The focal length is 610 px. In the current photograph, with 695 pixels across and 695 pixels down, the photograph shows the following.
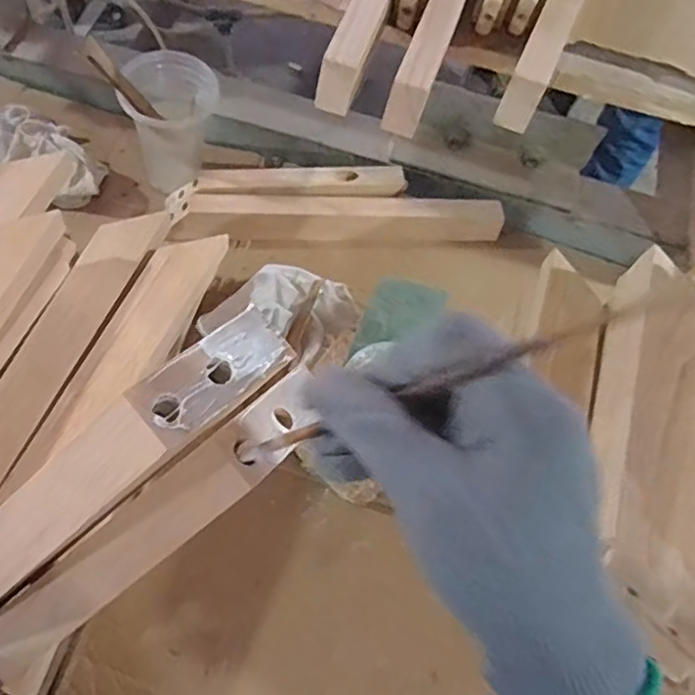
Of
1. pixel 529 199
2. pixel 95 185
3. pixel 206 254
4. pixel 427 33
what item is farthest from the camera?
pixel 529 199

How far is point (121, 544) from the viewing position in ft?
0.851

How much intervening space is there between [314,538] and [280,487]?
2.54 inches

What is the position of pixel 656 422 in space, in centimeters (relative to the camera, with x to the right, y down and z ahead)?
(23.7, 6.0, 51.9)

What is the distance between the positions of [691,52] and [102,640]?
81.7cm

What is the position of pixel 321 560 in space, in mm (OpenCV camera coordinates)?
(-29, 217, 612)

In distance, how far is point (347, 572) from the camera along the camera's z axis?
60.8cm

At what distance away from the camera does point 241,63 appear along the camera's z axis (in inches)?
81.30

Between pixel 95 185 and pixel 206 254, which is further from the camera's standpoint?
pixel 95 185

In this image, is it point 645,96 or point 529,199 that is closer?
point 645,96

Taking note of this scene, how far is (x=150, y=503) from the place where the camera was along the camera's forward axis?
0.262m

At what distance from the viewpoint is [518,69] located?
55.9cm

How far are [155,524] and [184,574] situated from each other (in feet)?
1.212

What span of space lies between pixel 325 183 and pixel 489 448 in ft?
2.156

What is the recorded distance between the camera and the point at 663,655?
52.6cm

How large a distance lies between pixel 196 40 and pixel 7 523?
2.270 meters

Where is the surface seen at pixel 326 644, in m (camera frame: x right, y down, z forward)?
(-0.022, 0.288, 0.582)

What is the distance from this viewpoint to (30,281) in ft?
1.708

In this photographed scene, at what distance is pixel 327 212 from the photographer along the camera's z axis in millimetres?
793

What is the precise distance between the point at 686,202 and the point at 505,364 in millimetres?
877

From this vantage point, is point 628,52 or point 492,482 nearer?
point 492,482

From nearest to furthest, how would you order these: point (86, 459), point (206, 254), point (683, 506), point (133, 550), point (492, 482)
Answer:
point (492, 482) → point (86, 459) → point (133, 550) → point (683, 506) → point (206, 254)

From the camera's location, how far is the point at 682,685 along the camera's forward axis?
53.6 cm
